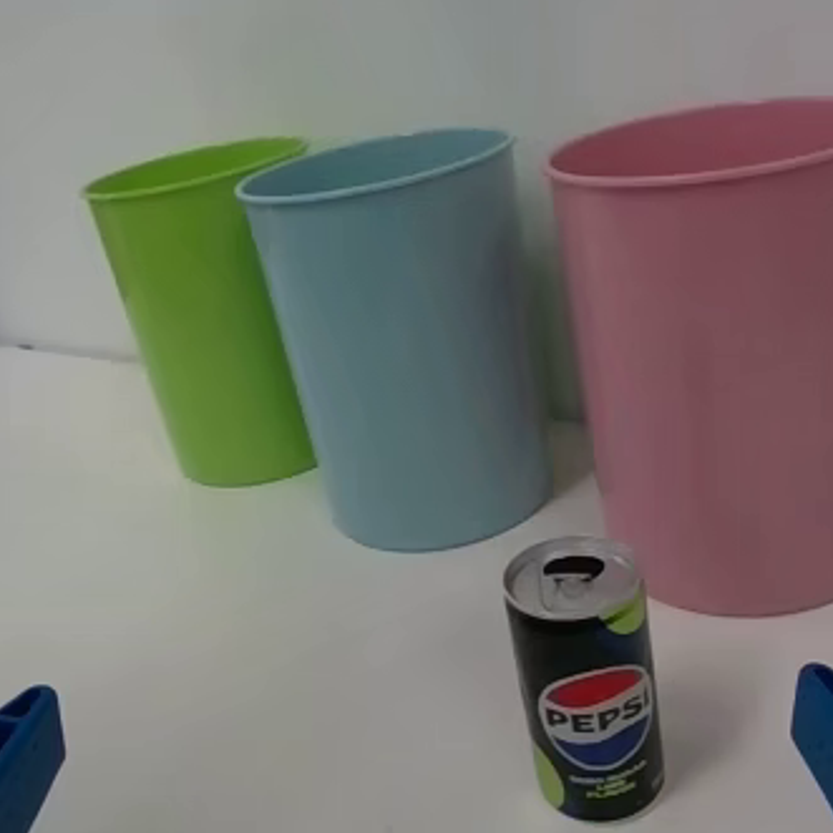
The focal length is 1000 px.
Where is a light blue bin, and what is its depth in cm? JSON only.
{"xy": [401, 333], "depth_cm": 54.0}
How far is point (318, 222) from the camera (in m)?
0.514
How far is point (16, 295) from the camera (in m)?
1.114
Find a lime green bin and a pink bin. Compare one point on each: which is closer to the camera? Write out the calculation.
Lime green bin: pixel (212, 305), depth ≈ 66.3 cm
Pink bin: pixel (738, 348), depth ≈ 42.6 cm
Depths: 42.6 < 66.3
Closer to the camera: pink bin
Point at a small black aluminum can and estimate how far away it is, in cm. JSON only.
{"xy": [582, 680], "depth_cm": 35.7}
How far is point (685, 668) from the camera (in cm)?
46.2
